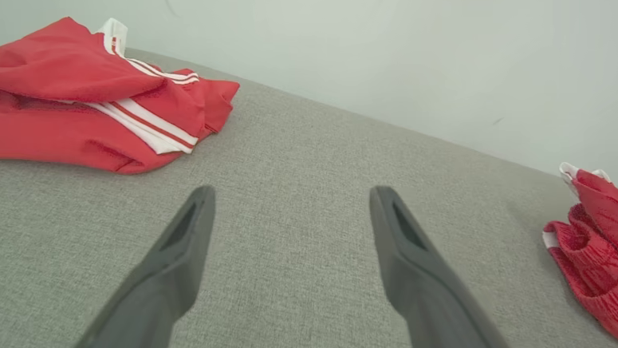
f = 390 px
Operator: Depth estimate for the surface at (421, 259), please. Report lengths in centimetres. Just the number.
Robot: 7.8
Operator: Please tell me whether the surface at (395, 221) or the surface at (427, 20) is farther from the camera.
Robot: surface at (427, 20)
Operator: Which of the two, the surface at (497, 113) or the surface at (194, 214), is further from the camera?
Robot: surface at (497, 113)
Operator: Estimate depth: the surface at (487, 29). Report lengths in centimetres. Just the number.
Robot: 57.2
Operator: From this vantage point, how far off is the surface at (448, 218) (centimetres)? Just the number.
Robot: 33.5
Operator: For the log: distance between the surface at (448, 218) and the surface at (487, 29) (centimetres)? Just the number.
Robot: 37.3
